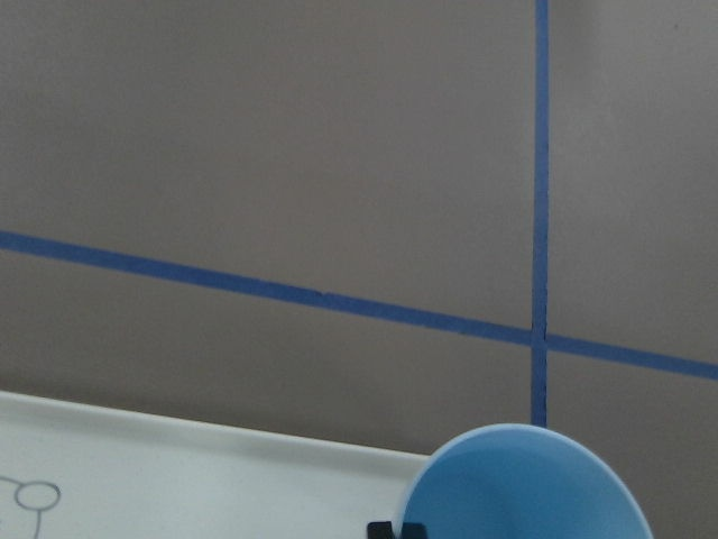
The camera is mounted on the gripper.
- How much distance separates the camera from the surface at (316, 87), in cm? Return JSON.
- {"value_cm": 34.4}
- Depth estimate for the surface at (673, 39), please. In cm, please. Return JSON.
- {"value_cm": 42.1}
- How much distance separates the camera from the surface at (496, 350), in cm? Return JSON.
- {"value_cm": 30.4}
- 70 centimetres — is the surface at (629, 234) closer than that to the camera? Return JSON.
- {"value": true}
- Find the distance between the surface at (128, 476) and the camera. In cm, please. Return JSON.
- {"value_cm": 24.8}
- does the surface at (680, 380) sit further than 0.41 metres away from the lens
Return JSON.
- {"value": false}
